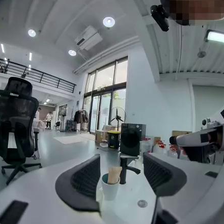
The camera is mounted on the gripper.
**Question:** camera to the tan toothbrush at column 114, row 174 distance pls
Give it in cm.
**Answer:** 21.9cm

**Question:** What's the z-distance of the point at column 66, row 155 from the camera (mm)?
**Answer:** 1415mm

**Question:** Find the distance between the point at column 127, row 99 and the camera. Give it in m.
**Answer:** 2.923m

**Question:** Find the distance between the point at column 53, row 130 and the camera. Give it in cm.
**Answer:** 409.4cm

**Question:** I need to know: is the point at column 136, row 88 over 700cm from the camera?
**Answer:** no

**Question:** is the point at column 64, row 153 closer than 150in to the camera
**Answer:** yes

